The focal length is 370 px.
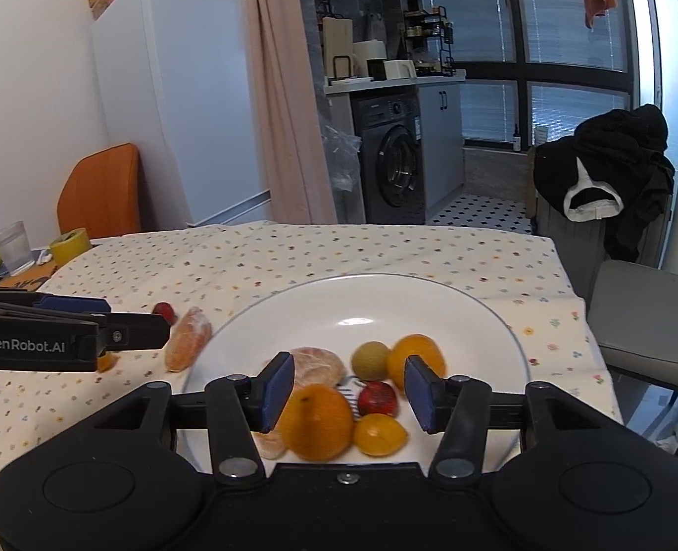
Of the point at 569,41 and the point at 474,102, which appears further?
the point at 474,102

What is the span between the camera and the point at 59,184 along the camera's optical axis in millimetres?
1080

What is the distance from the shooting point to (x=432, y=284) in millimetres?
268

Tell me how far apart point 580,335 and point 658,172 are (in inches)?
32.91

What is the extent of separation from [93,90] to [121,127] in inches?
10.73

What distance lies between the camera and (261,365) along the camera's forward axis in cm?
25.6

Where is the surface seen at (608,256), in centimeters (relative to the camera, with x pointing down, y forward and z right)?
(-5.5, 87.6, 79.3)

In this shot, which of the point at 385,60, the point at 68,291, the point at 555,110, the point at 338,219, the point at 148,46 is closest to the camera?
the point at 68,291

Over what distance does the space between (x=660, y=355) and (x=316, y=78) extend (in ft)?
4.649

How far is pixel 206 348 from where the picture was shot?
9.37 inches

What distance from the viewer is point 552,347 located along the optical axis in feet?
0.782

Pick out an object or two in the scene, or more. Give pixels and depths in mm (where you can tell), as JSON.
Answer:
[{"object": "red fruit", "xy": [376, 398], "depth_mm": 201}, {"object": "yellow tape roll", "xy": [70, 245], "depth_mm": 513}, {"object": "yellow-green round fruit", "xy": [371, 358], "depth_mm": 231}, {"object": "grey chair", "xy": [659, 323], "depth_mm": 607}, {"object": "peeled pomelo wedge", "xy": [319, 366], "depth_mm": 236}, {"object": "glass", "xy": [12, 248]}]

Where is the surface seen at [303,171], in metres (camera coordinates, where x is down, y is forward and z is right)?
(-0.367, 1.271, -0.126)

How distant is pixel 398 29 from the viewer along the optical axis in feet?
7.423

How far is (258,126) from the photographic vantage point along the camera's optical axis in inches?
45.12

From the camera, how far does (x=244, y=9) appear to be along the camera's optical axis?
966 mm

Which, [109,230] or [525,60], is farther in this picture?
[525,60]

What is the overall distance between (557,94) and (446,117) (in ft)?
2.736
